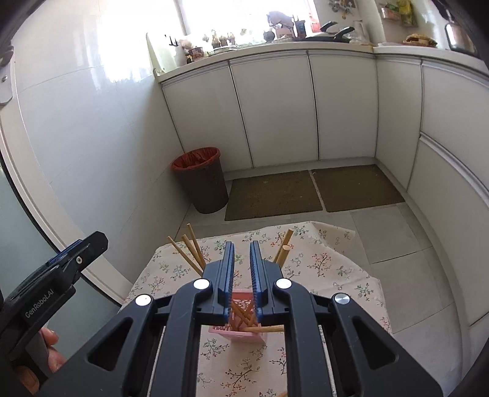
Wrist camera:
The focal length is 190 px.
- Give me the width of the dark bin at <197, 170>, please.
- My estimate is 9 in.
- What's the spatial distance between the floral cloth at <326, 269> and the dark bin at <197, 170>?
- Best guess: 27 in.
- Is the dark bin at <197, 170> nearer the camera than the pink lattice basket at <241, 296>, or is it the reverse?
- The pink lattice basket is closer to the camera.
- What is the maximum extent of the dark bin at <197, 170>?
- 14 in.
